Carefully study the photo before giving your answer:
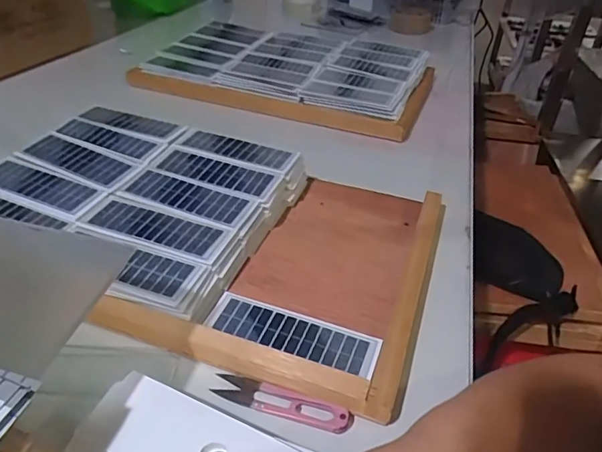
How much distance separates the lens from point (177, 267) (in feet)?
1.40

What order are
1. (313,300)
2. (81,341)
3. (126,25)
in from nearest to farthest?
1. (81,341)
2. (313,300)
3. (126,25)

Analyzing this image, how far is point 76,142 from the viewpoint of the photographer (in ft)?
1.84

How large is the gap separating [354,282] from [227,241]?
0.13 m

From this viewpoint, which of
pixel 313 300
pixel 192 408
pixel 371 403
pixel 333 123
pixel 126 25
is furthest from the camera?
pixel 126 25

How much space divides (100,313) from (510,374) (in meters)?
0.32

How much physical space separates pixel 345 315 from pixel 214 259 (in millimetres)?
127

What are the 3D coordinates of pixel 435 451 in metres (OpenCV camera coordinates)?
(0.062, 0.104, 0.228)

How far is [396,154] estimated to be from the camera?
724mm

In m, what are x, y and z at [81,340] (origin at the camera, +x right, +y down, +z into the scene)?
(-0.178, 0.093, 0.403)

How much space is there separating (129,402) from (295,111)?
552 mm

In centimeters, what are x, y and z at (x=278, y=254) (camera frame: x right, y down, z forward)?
(-2.3, 2.9, 50.5)

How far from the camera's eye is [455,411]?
10.89 inches

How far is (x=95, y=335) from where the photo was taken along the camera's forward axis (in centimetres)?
40.7

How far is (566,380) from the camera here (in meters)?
0.34

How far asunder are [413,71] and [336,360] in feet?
1.94

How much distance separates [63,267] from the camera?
38.6cm

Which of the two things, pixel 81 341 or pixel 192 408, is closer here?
pixel 192 408

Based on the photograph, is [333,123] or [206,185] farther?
[333,123]

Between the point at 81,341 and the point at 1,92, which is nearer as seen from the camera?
the point at 81,341

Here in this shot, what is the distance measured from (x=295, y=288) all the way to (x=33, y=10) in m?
0.72

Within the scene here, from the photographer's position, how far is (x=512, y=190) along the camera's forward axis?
1.06 meters

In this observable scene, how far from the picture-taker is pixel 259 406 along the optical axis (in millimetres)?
361
